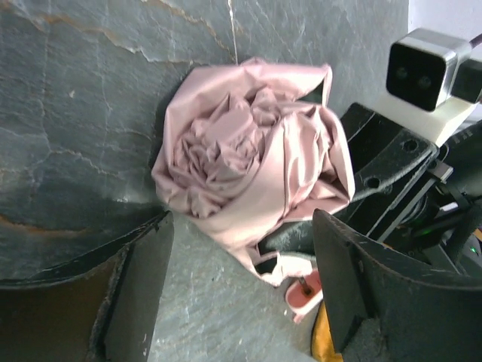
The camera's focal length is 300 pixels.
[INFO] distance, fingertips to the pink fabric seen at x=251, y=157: 3.7 centimeters
